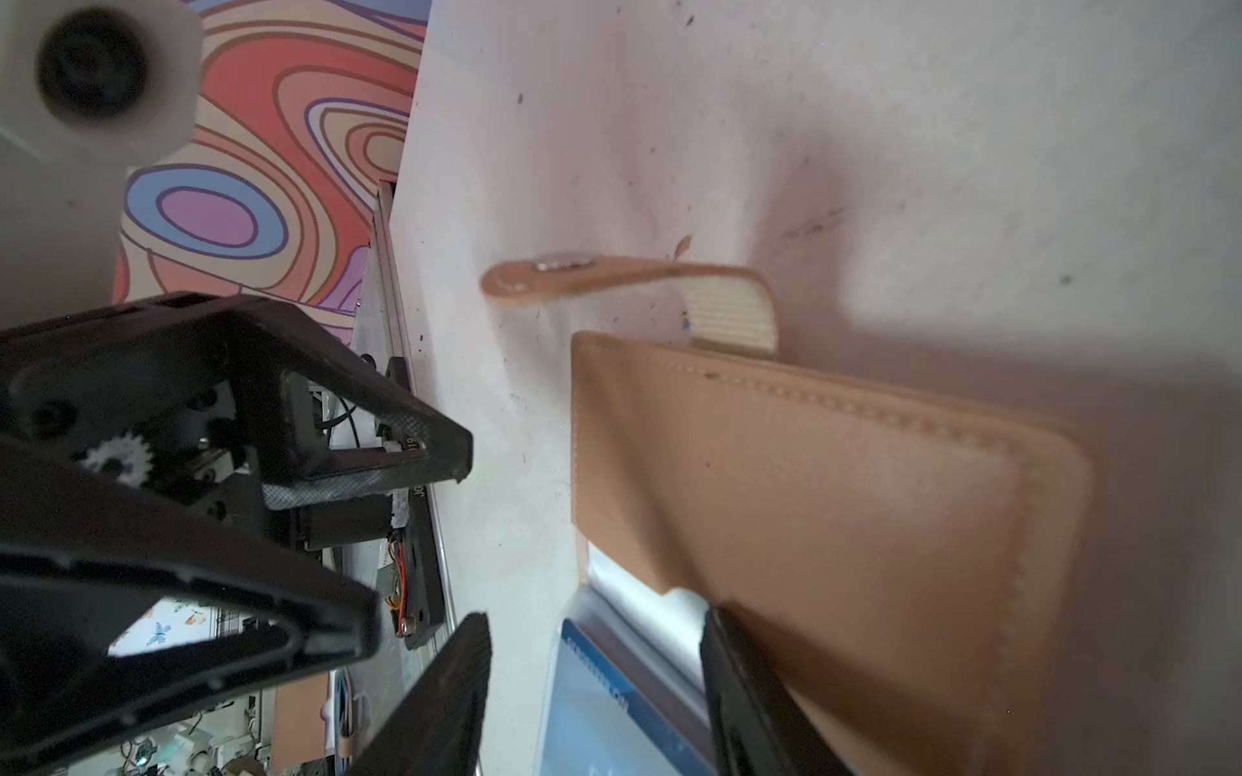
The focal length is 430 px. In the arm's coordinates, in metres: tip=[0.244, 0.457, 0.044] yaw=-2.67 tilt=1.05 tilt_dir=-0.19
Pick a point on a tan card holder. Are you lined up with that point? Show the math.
Tan card holder: pixel (877, 515)
Spot straight below the gripper: (667, 609)
Offset right in the picture ≈ 0.051 m
Offset up in the picture ≈ 0.029 m
Picture right, in the arm's axes = (cos(yaw), sin(yaw)) = (cos(-2.67), sin(-2.67)) = (-0.891, -0.454)
Picture up, in the arm's axes = (-sin(yaw), cos(yaw)) = (0.454, -0.891)
Move = offset right × picture right + offset up × picture up = 0.051 × (-0.891, -0.454) + 0.029 × (0.454, -0.891) = (-0.032, -0.049) m
Target = tip + move = (0.244, 0.457) + (-0.032, -0.049) = (0.212, 0.408) m
Length of the move = √((-0.032)² + (-0.049)²) = 0.059 m
Lined up (within 0.02 m)? 0.059 ≥ 0.02, so no
